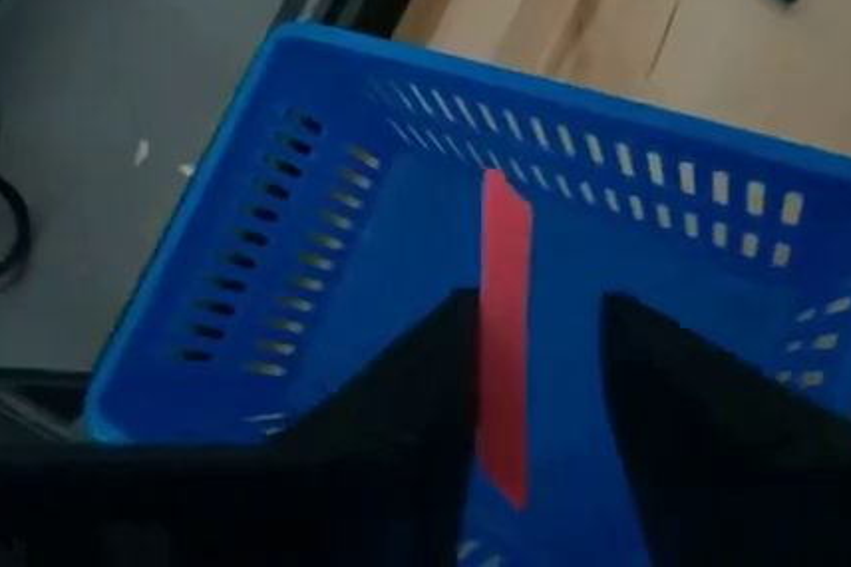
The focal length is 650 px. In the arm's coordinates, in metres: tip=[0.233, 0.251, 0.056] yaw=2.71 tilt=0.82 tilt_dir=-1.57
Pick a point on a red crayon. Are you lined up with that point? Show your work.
Red crayon: at (504, 277)
Spot straight below the gripper: (552, 326)
Offset right in the image ≈ -0.004 m
Offset up in the image ≈ 0.006 m
Image right, in the arm's axes = (cos(yaw), sin(yaw)) = (cos(2.71), sin(2.71)) = (-0.908, 0.418)
Image up, in the arm's axes = (-sin(yaw), cos(yaw)) = (-0.418, -0.908)
Move = offset right × image right + offset up × image up = -0.004 × (-0.908, 0.418) + 0.006 × (-0.418, -0.908) = (0.001, -0.007) m
Target = tip + move = (0.233, 0.251) + (0.001, -0.007) = (0.234, 0.244) m
Distance to move = √(0.001² + (-0.007)²) = 0.007 m
Lined up (within 0.02 m)? 0.007 < 0.02, so yes
